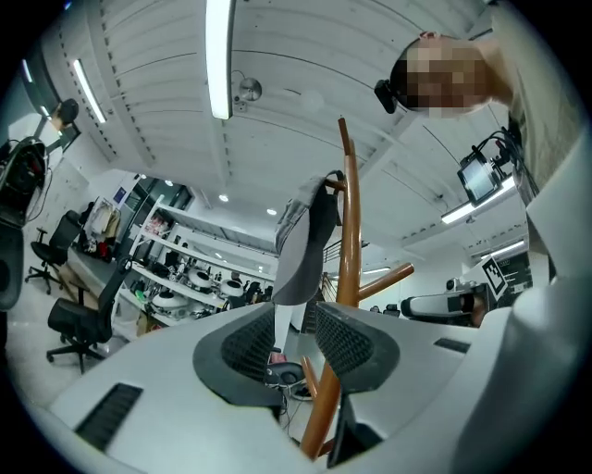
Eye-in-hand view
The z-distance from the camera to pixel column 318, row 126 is 1.265 m.
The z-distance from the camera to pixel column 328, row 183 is 0.287 m.
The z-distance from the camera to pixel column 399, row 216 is 2.226 m.
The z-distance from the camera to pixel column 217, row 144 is 1.496 m.
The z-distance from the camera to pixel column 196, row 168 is 2.176 m.
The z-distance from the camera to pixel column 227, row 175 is 2.145 m.
